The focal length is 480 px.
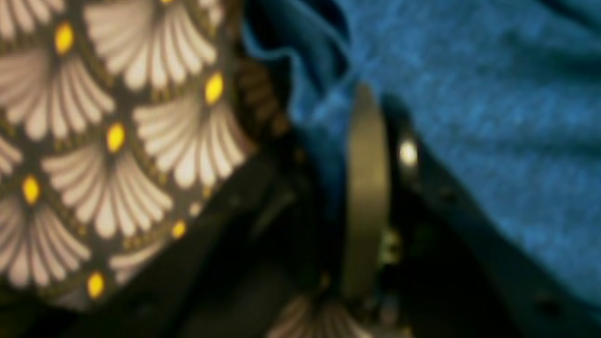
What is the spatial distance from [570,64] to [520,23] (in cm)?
1.6

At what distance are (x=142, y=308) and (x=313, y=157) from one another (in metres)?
0.046

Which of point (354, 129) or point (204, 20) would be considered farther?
point (204, 20)

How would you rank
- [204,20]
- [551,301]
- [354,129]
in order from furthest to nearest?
[204,20], [354,129], [551,301]

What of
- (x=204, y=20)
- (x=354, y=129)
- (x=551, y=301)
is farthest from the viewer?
(x=204, y=20)

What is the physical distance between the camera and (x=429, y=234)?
0.276ft

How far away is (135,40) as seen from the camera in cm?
12.3

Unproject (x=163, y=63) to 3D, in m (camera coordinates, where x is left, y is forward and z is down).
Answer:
(0.034, 0.123, -0.027)

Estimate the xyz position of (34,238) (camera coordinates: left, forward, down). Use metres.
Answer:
(0.069, 0.132, 0.018)

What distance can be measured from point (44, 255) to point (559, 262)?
0.135 metres

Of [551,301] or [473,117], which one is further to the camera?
[473,117]

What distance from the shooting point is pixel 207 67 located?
12.3 centimetres

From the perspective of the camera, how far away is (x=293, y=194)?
0.092 m

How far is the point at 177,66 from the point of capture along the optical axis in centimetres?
12.3

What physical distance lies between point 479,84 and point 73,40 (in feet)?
0.333

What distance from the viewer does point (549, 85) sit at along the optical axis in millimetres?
113

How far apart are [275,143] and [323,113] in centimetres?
1.3

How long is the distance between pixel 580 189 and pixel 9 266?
0.494ft

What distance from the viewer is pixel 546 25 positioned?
0.363 feet

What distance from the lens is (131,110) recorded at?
12.6cm

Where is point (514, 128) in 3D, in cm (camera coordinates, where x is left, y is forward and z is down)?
(-5.3, 11.4, -1.0)

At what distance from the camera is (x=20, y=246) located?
13.3cm
